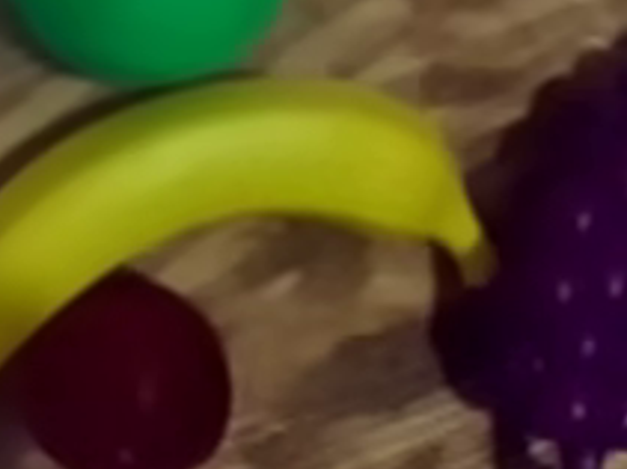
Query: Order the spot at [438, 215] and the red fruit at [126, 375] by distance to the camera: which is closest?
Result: red fruit at [126, 375]
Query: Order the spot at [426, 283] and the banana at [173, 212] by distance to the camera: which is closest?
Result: banana at [173, 212]
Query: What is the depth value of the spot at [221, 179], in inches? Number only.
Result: 10.5
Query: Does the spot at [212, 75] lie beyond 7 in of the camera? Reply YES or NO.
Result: YES.
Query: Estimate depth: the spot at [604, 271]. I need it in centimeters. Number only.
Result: 28.1
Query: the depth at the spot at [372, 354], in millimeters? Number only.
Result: 320
